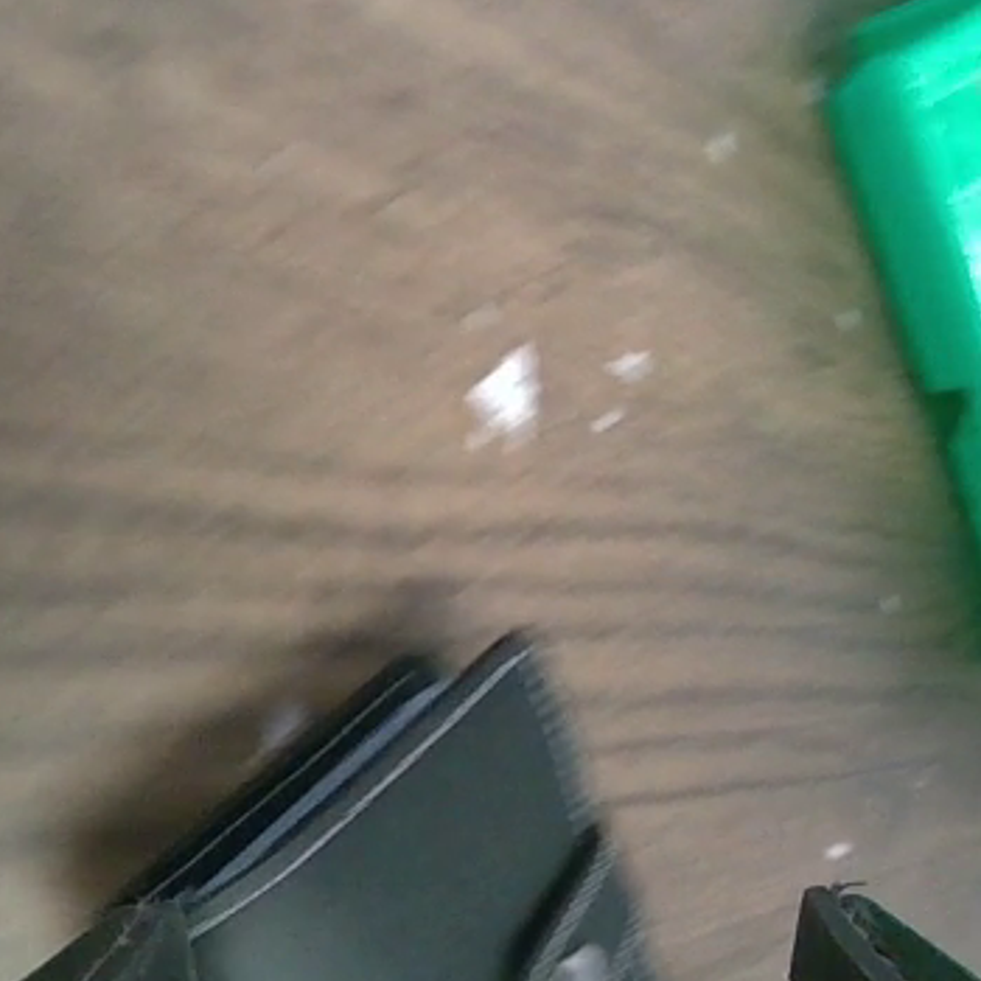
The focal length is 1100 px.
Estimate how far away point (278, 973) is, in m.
0.138
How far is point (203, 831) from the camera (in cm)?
15.2
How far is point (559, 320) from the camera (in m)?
0.220
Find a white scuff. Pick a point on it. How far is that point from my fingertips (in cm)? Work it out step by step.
Where the fingertips would meet: at (494, 964), depth: about 9.5 cm
White scuff: at (505, 402), depth: about 20.7 cm
Ahead = object depth - fingertip depth = 20.7 - 9.5 = 11.2 cm
Right of the fingertips: about 0.3 cm
Down from the fingertips: about -6.5 cm
Distance = sqrt(ahead^2 + right^2 + down^2) = sqrt(11.2^2 + 0.3^2 + (-6.5)^2) = 13.0 cm
